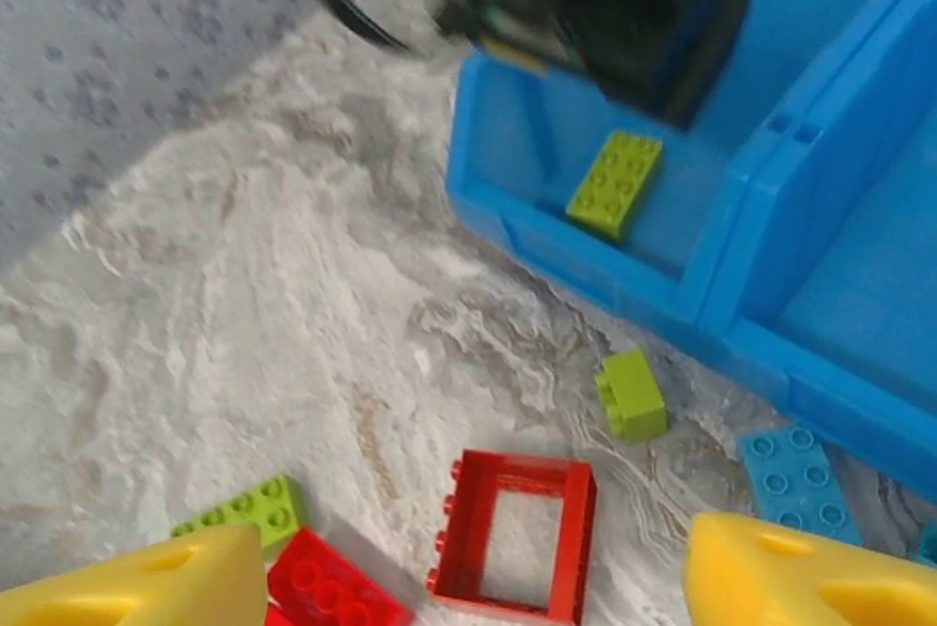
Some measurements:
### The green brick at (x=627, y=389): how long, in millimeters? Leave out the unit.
41

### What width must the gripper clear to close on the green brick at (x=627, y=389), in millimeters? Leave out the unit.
25

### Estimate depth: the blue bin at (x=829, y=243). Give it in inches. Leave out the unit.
13.8

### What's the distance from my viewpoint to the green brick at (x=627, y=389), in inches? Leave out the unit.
12.2

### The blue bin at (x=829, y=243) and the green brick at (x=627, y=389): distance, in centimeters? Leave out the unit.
13.8

